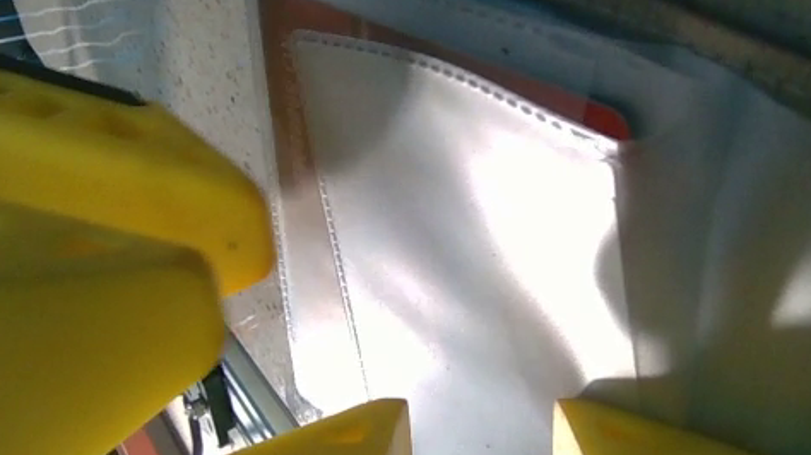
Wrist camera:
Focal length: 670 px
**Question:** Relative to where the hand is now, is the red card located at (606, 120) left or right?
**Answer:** right

